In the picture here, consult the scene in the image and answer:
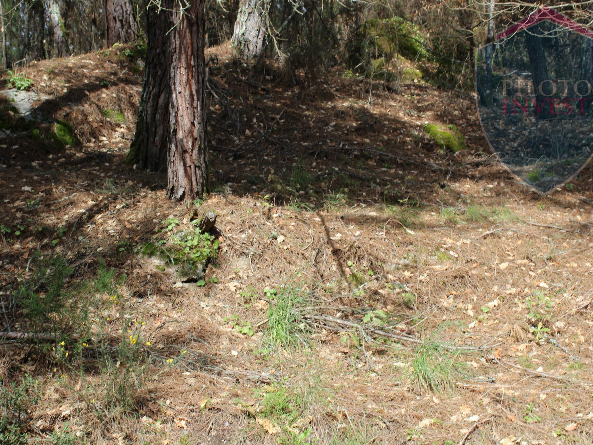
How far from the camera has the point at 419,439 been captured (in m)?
3.19

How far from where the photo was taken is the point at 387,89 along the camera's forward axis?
11.3 metres

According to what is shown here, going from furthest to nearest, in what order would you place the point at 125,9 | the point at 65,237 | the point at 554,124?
the point at 125,9
the point at 554,124
the point at 65,237

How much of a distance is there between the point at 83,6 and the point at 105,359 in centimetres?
1679

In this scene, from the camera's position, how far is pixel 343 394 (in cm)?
355

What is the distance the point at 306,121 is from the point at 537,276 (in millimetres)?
5286

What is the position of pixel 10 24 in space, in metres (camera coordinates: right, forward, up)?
(-9.37, 16.03, 6.48)

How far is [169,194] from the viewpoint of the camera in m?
5.56

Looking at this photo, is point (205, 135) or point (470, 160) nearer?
point (205, 135)

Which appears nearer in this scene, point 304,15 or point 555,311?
point 555,311

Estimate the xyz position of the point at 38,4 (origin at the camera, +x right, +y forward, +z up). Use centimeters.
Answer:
(-751, 1425, 635)

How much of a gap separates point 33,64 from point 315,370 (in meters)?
7.80

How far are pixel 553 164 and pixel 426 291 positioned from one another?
14.4ft

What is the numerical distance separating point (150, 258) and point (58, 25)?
445 inches

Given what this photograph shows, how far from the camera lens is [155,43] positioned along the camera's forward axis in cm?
613

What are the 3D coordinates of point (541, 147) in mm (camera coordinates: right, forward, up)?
(3968, 8105, 1209)

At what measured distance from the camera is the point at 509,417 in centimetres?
339

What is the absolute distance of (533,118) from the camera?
303 inches

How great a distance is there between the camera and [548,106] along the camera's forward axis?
24.0ft

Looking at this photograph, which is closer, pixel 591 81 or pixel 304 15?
pixel 591 81

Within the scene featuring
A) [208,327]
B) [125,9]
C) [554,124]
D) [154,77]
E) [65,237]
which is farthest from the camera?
[125,9]

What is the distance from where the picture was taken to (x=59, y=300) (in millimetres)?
4051

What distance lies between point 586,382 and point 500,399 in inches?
27.3
